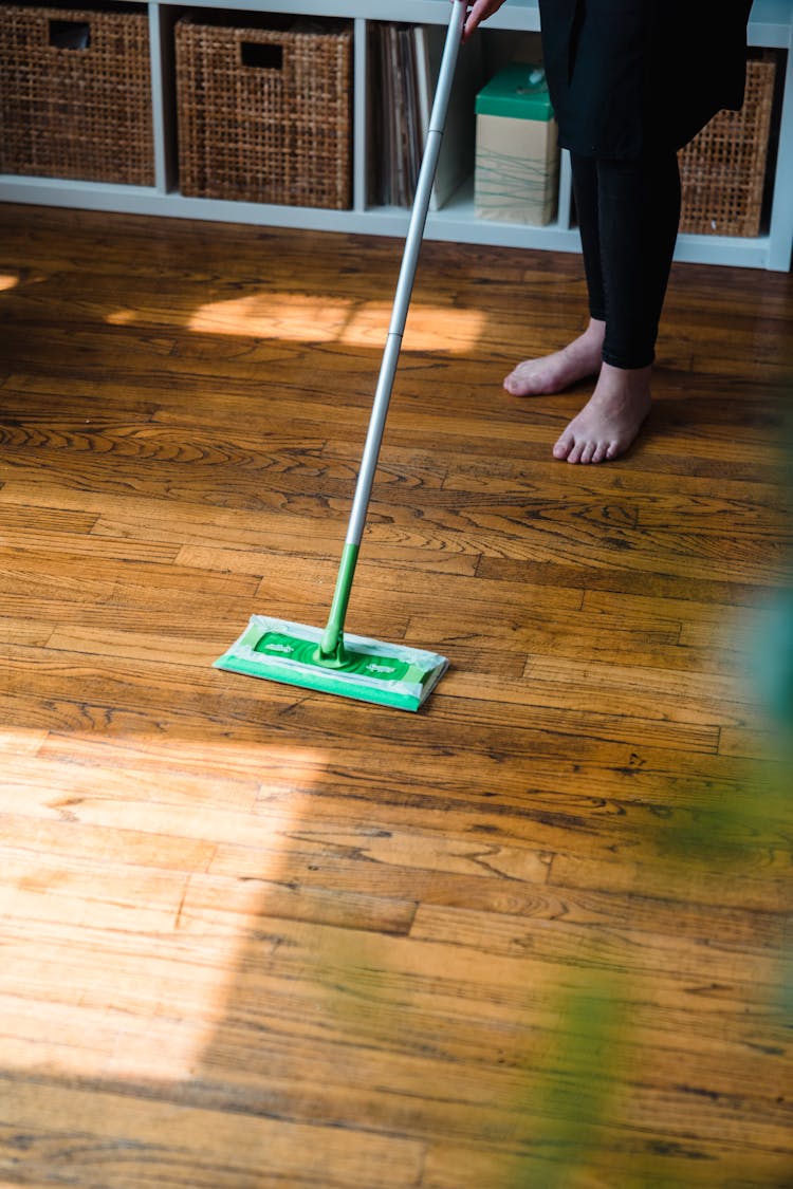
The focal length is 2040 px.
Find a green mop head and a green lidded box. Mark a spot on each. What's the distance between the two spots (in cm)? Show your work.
Green mop head: pixel (335, 674), depth ≈ 253.4 cm
Green lidded box: pixel (516, 148), depth ≈ 351.2 cm
Gap in the image plane ≈ 91.3 cm
Depth gap = 351.2 - 253.4 = 97.8 cm
Straight-line distance = √(gap in the image plane² + depth gap²) = √(91.3² + 97.8²) = 133.8 cm
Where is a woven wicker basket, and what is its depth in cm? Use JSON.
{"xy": [264, 111], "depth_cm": 357.5}
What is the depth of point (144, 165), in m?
3.685
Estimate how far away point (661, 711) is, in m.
2.510
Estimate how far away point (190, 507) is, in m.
2.848
